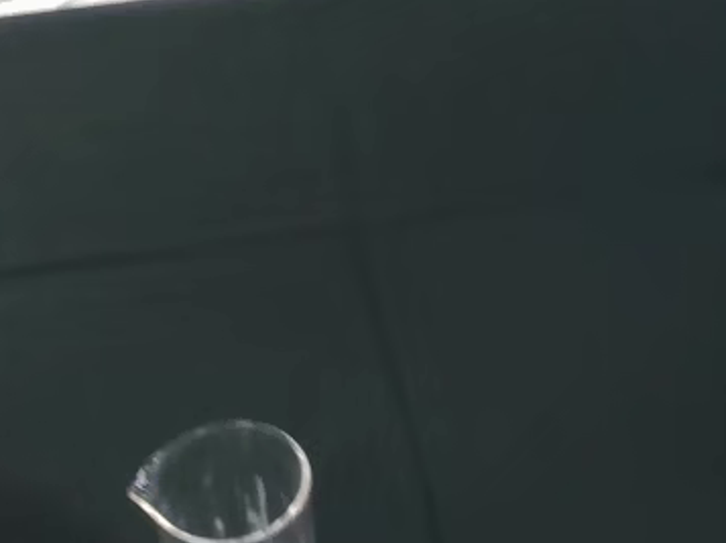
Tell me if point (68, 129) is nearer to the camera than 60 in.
Yes.
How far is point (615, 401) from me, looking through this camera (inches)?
26 in.
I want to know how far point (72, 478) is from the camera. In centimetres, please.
63 cm.
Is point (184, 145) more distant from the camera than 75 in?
No.
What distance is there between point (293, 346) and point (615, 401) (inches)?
7 in.
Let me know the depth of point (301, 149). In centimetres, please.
86 cm.
